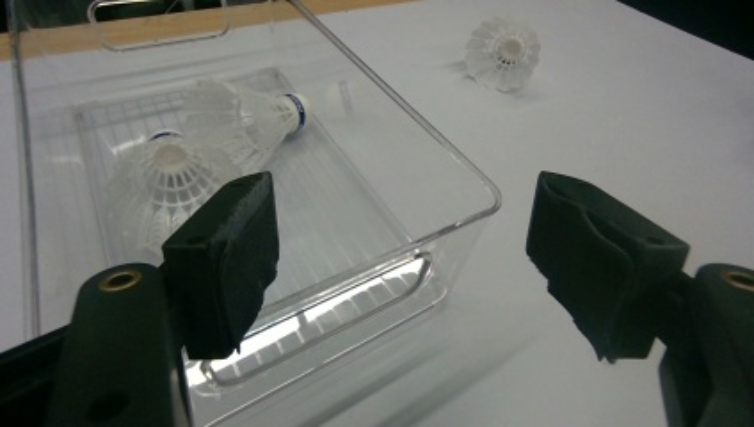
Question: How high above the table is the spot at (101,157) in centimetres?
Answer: 0.0

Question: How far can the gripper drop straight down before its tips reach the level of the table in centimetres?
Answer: 10.6

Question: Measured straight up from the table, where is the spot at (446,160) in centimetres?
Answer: 7.2

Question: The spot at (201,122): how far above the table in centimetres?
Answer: 3.4

